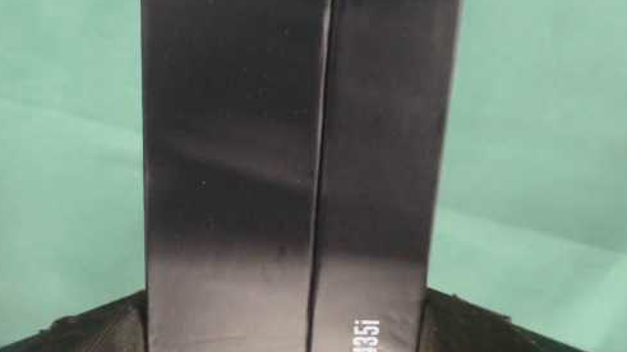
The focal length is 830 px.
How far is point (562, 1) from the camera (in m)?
0.436
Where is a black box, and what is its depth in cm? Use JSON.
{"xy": [393, 19], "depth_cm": 13.2}
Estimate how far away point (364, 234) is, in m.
0.148
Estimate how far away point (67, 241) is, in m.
0.479
